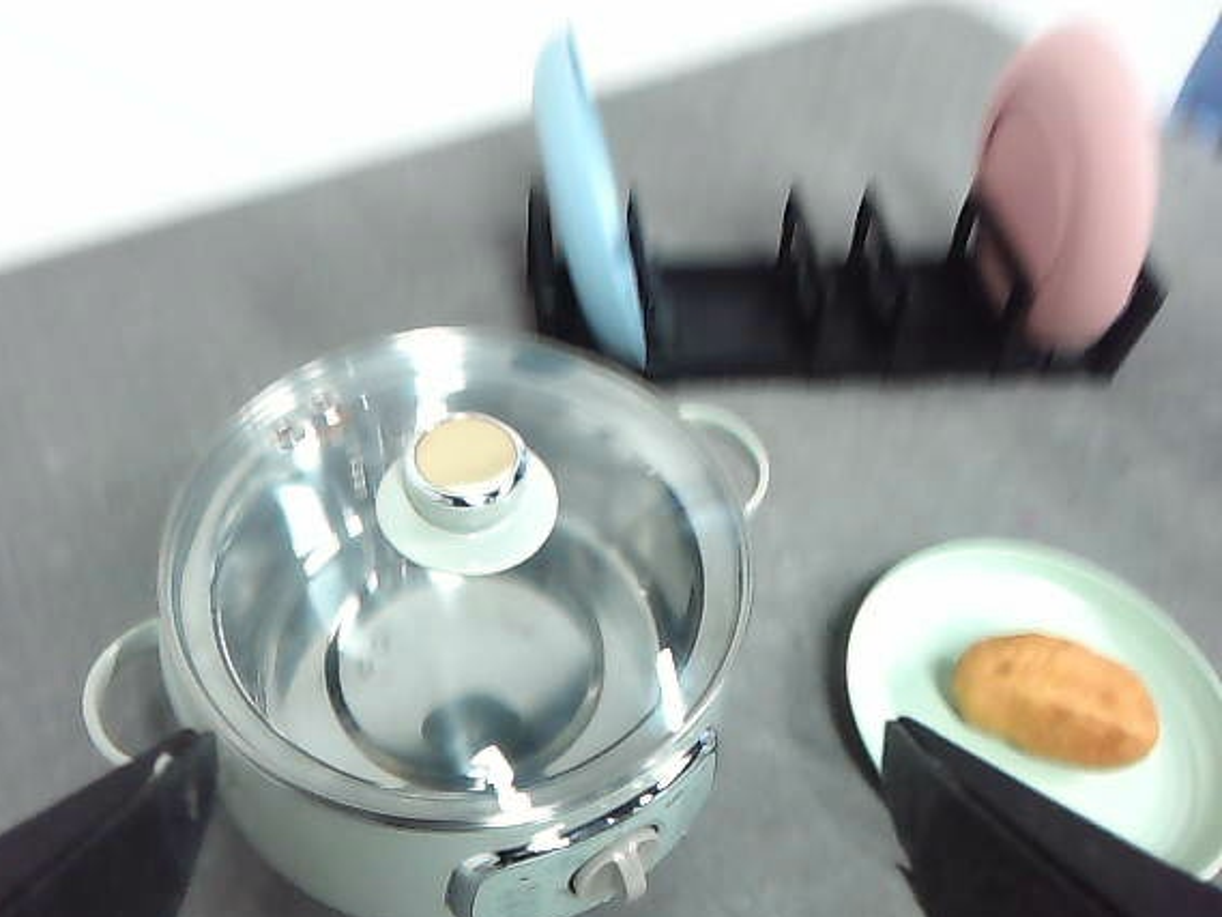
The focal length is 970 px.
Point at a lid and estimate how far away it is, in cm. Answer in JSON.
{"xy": [522, 686], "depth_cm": 49.1}
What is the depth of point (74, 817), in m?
0.10
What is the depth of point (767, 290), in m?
0.73
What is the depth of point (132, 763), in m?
0.11
